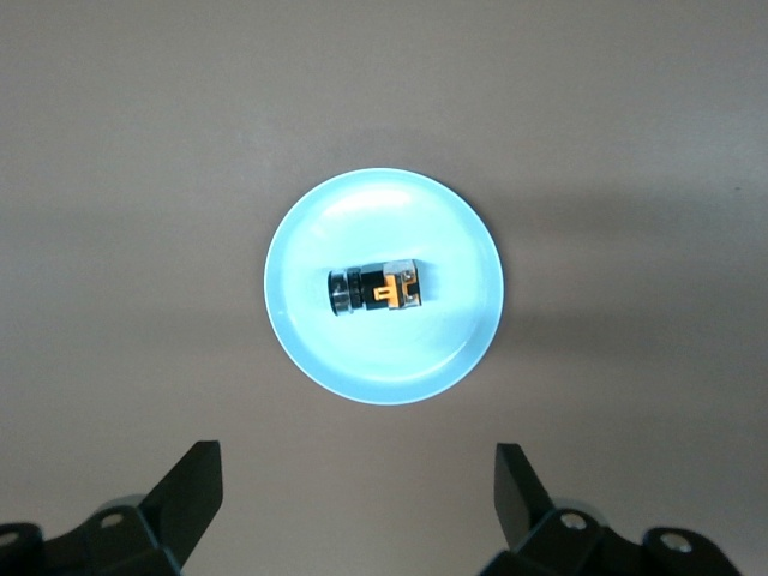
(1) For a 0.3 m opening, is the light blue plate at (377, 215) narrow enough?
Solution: yep
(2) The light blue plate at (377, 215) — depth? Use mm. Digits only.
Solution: 355
